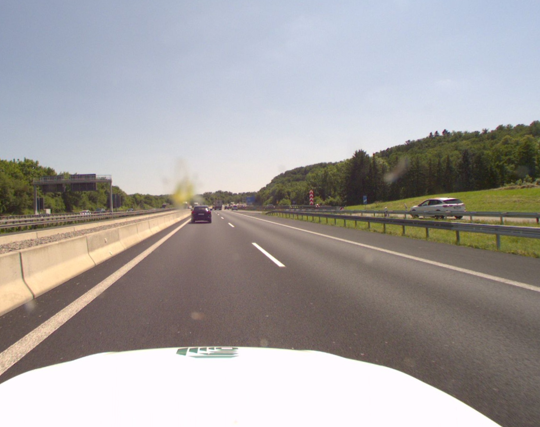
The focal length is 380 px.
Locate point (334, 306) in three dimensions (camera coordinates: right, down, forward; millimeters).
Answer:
(891, 1360, 5970)

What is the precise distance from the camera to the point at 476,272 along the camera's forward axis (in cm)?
898

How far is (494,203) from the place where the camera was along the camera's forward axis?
5306 cm

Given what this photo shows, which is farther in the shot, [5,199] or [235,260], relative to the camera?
[5,199]

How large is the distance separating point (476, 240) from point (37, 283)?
49.9ft

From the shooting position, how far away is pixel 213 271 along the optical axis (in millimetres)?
8635

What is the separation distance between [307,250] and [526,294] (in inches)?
261

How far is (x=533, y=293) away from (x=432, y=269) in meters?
2.34

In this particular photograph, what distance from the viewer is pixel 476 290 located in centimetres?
714

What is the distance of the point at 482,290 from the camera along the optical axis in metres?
7.27

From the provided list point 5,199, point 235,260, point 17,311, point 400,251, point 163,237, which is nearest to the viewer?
point 17,311

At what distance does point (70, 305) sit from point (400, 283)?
5.88 m

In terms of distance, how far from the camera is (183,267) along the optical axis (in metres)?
9.06

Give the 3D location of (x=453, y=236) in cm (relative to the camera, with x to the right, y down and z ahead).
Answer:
(765, 94, 1818)

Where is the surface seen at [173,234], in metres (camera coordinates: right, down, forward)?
(-5.30, 1.11, 19.71)

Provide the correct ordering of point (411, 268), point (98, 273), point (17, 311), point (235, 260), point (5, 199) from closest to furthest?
point (17, 311) < point (98, 273) < point (411, 268) < point (235, 260) < point (5, 199)

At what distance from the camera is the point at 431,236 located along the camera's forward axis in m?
17.2

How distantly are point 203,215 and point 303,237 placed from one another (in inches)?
604

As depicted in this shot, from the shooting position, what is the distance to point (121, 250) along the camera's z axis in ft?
40.1

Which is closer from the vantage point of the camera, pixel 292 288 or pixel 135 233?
pixel 292 288

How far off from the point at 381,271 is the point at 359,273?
20.8 inches

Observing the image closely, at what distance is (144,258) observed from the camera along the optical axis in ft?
35.4

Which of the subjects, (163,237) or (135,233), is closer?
(135,233)
